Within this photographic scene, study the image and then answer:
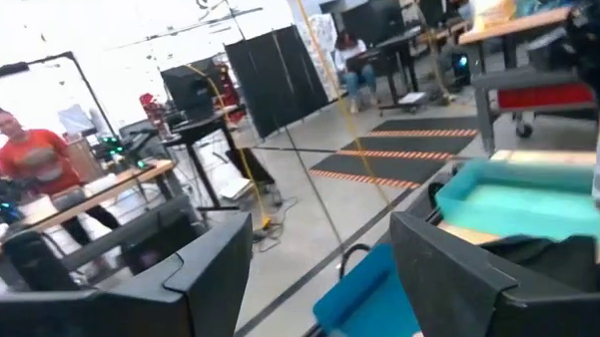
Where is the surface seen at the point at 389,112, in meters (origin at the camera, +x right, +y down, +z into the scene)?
(1.408, -0.886, 5.099)

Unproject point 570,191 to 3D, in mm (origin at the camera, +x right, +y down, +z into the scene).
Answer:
(529, 46, 633)

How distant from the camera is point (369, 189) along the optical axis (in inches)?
115.64

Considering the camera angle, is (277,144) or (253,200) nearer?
(253,200)

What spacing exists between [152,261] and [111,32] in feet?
12.092

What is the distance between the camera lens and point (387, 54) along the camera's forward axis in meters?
4.590

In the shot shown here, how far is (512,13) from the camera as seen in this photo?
79.11 inches

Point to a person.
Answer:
(33, 153)

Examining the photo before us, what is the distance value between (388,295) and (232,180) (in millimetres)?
3425

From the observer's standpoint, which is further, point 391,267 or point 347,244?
point 347,244

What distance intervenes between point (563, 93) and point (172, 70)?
302.2 centimetres

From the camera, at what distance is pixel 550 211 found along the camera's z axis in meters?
0.604

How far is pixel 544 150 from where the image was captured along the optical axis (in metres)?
2.467

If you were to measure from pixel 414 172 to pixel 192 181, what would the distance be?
8.127ft

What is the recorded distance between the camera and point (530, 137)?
2749 mm

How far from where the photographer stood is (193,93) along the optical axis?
308.8cm

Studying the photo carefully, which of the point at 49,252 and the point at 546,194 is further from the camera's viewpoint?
the point at 49,252

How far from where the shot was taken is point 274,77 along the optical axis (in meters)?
6.092
